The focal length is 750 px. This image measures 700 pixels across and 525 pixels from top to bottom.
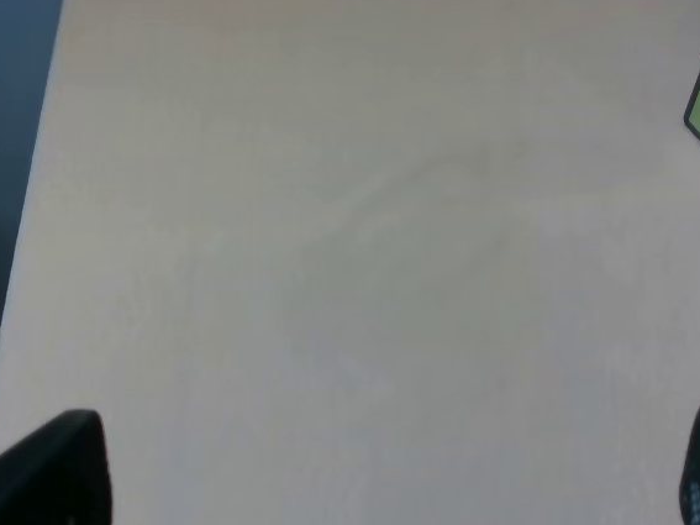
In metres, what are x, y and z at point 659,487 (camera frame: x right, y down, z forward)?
(0.125, 0.091, 0.304)

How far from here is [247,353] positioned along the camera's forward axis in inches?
14.61

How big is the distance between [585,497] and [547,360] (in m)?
0.07

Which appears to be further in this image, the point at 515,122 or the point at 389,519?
the point at 515,122

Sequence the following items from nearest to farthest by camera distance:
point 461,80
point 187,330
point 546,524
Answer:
point 546,524, point 187,330, point 461,80

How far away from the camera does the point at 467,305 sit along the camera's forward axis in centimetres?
37.1

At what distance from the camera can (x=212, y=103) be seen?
1.637ft

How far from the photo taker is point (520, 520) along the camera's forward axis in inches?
11.93

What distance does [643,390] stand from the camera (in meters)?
0.33

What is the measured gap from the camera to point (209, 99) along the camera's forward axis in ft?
1.64

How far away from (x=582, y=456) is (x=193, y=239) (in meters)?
0.23

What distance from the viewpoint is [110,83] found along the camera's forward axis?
52.6 cm

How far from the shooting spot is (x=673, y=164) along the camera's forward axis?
411 mm

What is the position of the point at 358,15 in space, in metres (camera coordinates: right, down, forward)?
(0.006, -0.176, 0.539)

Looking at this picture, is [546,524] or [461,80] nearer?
[546,524]

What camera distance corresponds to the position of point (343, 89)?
49.0 cm

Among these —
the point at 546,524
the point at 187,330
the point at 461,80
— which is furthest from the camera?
the point at 461,80

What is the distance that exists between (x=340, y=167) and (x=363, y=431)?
0.563 ft

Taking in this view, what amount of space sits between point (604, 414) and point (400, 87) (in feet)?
0.82

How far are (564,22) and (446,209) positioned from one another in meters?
0.18

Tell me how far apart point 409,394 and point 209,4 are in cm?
36.6

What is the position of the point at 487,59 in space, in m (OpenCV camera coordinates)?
(0.089, -0.131, 0.489)

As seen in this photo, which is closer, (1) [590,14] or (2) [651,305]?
(2) [651,305]
